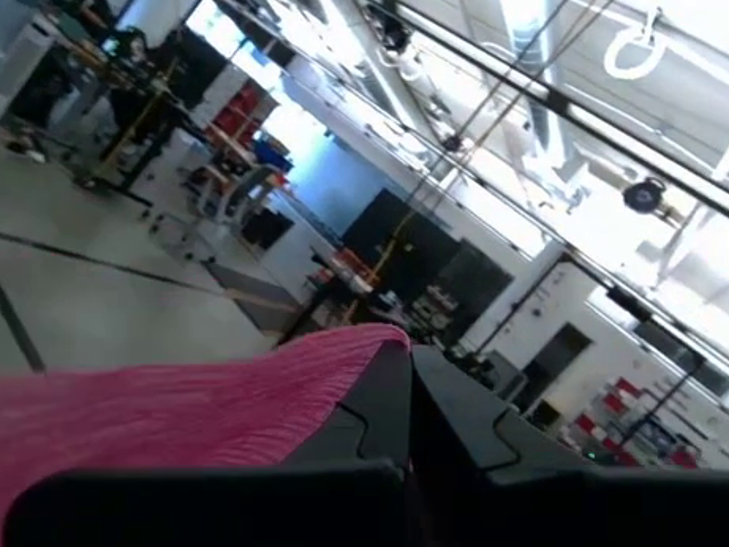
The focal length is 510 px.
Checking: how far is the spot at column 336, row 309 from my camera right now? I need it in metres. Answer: 3.15
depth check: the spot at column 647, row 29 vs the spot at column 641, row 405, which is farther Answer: spot at column 641, row 405
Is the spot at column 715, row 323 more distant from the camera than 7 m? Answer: nope
